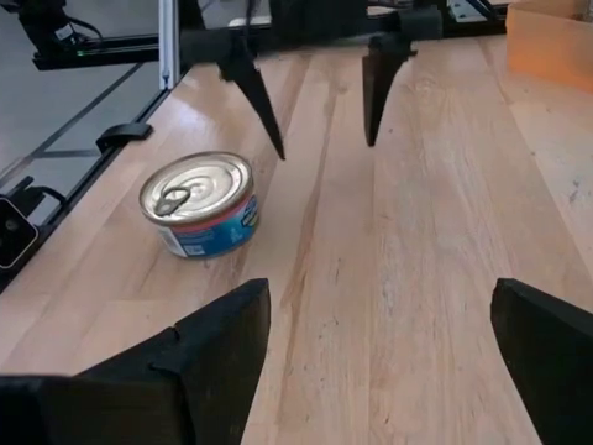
the can at (197, 198) depth: 288 mm
the can at (197, 198) real width: 76 mm
